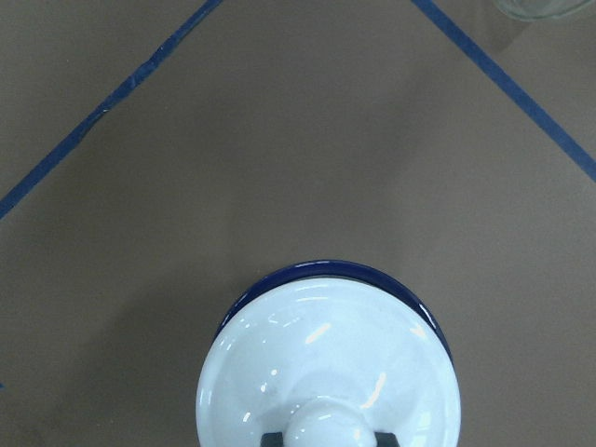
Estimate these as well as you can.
The scene depth at point (478, 403) is 27.9 cm.
The estimated depth of point (430, 98) from the camera is 28.6 cm.
Looking through the camera, point (301, 375) is about 15.4 cm away.
Point (180, 88) is at a depth of 29.6 cm.
The camera sees point (535, 209) at a depth of 28.0 cm.
